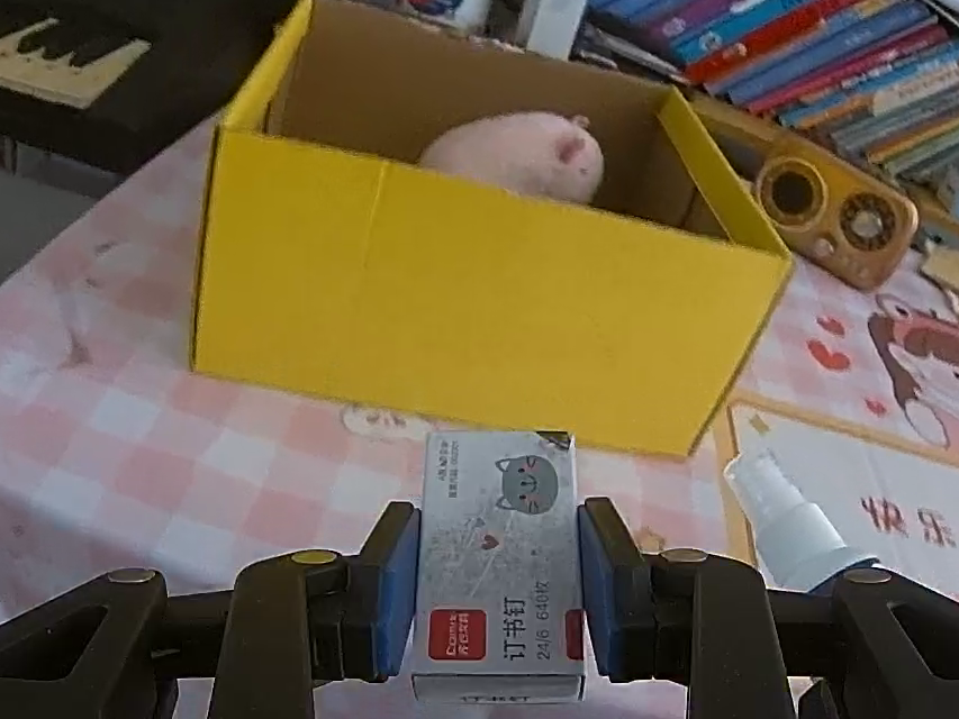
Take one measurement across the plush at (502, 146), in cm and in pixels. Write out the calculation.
True size ≈ 9.2 cm
Endpoints: (441, 135), (602, 164)
Size in pixels = √((602 − 441)² + (164 − 135)²) = 164 px
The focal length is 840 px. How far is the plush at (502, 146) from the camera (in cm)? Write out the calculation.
Depth = focal length × true size / size in pixels = 840 × 9.2 / 164 = 47.1 cm
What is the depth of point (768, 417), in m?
0.457
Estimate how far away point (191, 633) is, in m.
0.087
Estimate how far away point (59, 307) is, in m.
0.354
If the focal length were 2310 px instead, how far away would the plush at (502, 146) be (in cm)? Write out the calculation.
Depth = focal length × true size / size in pixels = 2310 × 9.2 / 164 = 129.6 cm
